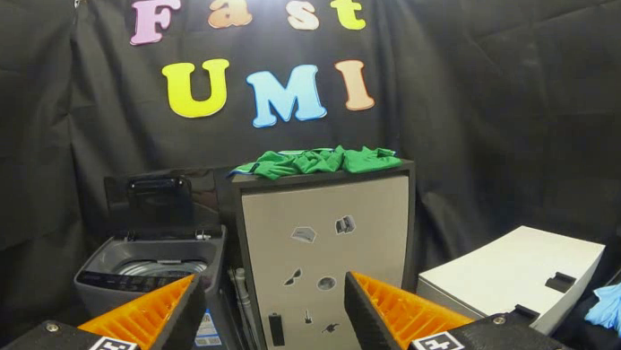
Operator: Quick sanity check: the crumpled green clothes near <318, 160> more than 90 centimeters out from the camera?
Robot: No.
Operator: How far away from the viewer does the beige metal cabinet near <324, 269> sit (cm)?
Robot: 64.0
Operator: How far away from the viewer does the grey top-loading washing machine near <150, 269> sit (cm)?
Robot: 74.1
